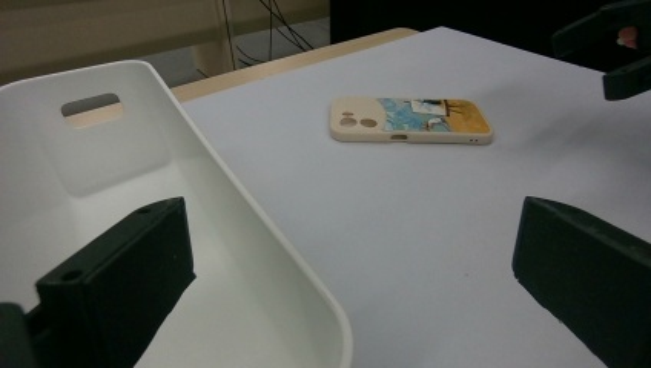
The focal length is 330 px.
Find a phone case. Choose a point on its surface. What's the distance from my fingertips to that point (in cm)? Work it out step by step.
Where the fingertips would meet: pixel (352, 206), depth ≈ 11.4 cm
Phone case: pixel (369, 118), depth ≈ 35.5 cm
Forward = object depth - fingertip depth = 35.5 - 11.4 = 24.1 cm
Right of the fingertips ≈ 3.8 cm
Down from the fingertips ≈ -7.8 cm
Distance = √(forward² + right² + down²) = √(24.1² + 3.8² + (-7.8)²) = 25.6 cm
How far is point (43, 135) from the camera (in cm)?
25.2
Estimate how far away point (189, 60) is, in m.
2.263
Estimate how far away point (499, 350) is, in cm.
18.6
